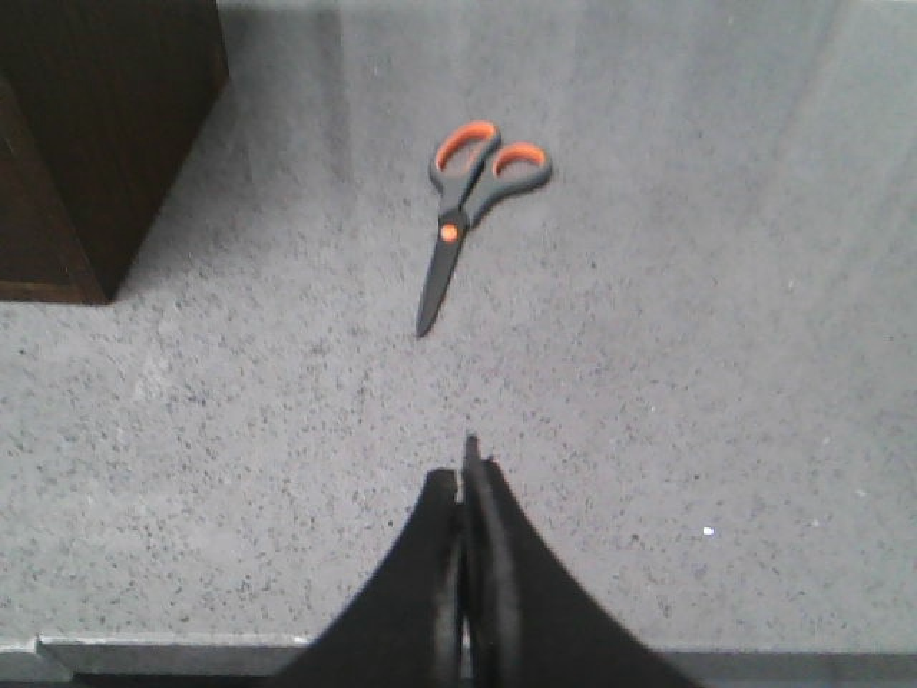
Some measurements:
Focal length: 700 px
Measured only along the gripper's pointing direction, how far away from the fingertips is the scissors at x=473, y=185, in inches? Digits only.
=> 14.1
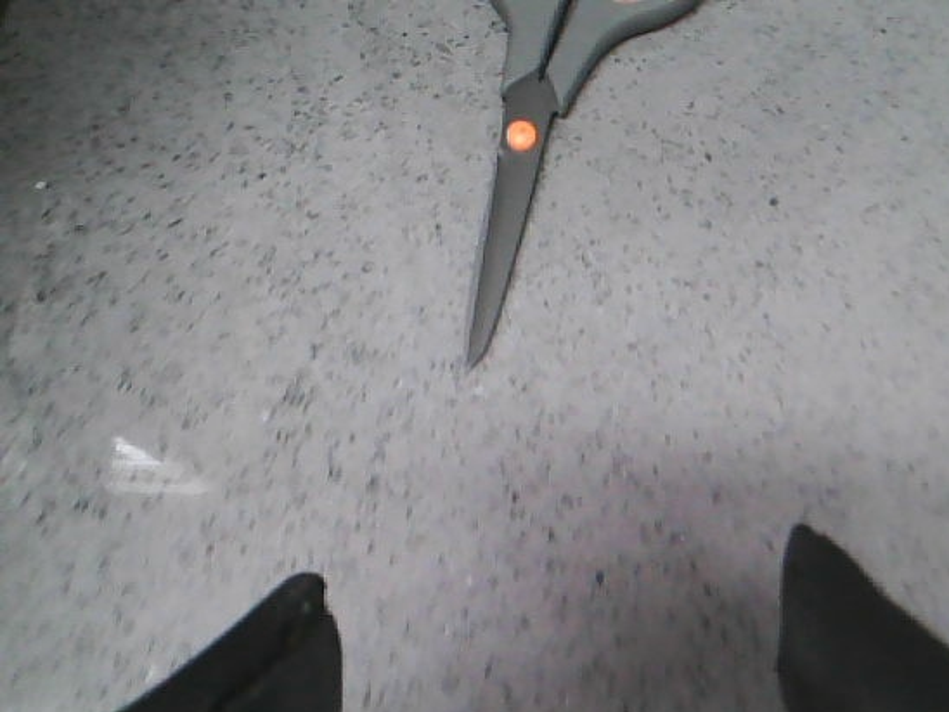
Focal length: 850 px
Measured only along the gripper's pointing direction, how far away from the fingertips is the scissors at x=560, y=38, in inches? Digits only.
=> 8.8
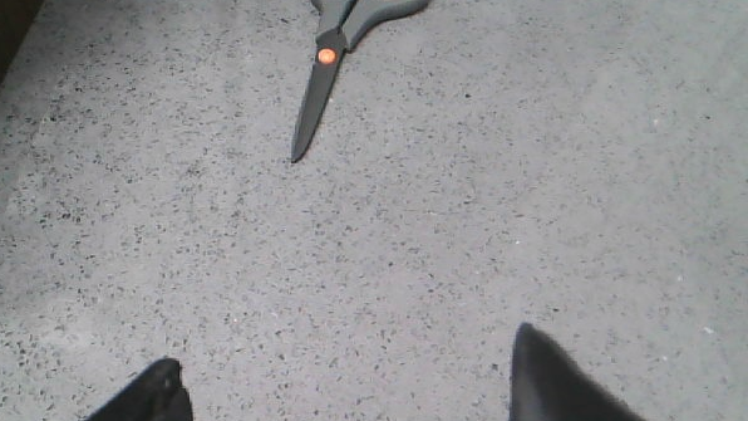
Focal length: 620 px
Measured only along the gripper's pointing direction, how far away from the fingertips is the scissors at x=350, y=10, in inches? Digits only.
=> 12.9
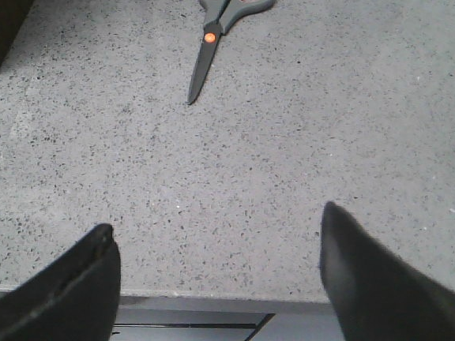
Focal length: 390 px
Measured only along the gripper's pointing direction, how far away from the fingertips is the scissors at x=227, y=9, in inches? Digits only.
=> 12.6
